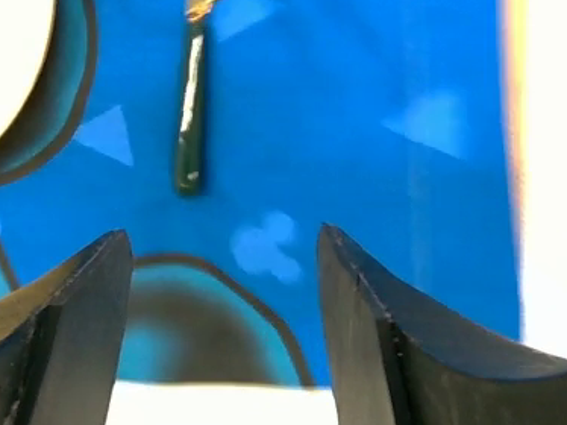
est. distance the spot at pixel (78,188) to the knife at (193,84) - 80 millimetres.
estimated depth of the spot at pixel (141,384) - 312 millimetres.
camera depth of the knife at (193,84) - 268 millimetres.
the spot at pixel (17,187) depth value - 294 millimetres.
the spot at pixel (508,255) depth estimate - 273 millimetres.
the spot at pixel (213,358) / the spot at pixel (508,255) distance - 147 millimetres.
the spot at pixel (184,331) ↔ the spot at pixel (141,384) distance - 39 millimetres.
